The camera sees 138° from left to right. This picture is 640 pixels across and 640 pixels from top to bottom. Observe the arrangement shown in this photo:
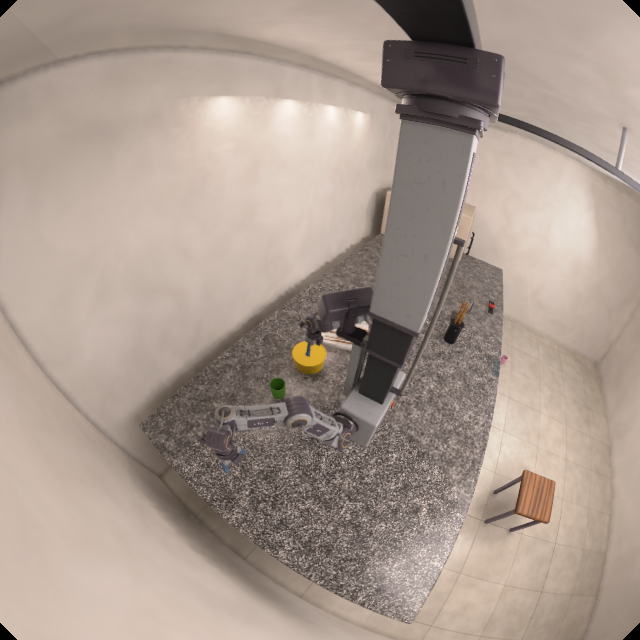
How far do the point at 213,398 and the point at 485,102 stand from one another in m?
1.63

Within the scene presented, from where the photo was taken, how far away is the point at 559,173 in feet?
6.71

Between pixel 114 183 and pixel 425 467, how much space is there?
197.8 cm

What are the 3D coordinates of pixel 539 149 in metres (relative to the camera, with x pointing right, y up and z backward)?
(2.804, 2.178, -2.055)

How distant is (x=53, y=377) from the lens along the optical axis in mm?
809

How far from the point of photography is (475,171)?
9.127ft

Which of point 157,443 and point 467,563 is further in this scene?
point 467,563

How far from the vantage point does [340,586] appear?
691 mm

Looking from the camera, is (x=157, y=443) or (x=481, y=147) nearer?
(x=157, y=443)

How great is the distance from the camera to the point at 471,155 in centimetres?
37.0

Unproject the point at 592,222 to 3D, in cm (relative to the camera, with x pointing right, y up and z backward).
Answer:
(366.0, 130.9, -203.1)

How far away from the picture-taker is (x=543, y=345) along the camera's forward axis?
10.251 ft

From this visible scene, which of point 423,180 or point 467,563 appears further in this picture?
point 467,563

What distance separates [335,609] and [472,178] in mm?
4772

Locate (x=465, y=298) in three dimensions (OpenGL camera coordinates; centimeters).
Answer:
(138.8, 20.5, -227.0)

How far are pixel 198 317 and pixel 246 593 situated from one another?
1.60 m

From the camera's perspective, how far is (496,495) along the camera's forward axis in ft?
5.38

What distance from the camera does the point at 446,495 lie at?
0.99 metres

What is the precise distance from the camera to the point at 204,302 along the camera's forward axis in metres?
1.60

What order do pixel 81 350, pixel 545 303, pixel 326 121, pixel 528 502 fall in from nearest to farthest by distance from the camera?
1. pixel 81 350
2. pixel 528 502
3. pixel 326 121
4. pixel 545 303

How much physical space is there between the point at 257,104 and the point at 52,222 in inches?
50.44

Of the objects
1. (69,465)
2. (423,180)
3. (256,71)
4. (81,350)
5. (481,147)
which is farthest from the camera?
(481,147)

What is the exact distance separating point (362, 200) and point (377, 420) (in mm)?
2736
